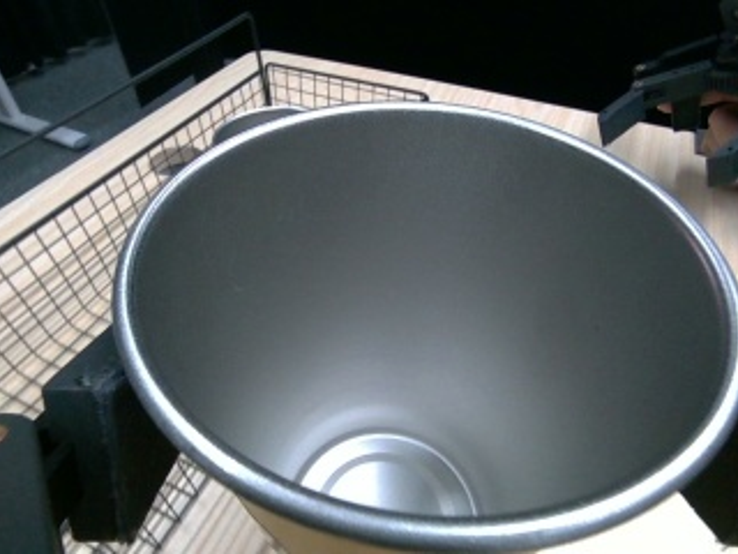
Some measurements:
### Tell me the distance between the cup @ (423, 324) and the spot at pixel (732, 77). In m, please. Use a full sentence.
A string stretched from the cup @ (423, 324) to the spot at pixel (732, 77) would measure 0.339 metres.

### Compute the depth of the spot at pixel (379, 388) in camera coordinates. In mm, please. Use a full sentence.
The spot at pixel (379, 388) lies at roughly 146 millimetres from the camera.

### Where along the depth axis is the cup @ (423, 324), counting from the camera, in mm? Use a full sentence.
From the lens, the cup @ (423, 324) is about 126 millimetres away.

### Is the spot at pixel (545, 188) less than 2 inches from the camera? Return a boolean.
false

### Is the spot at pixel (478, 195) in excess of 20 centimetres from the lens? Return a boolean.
false

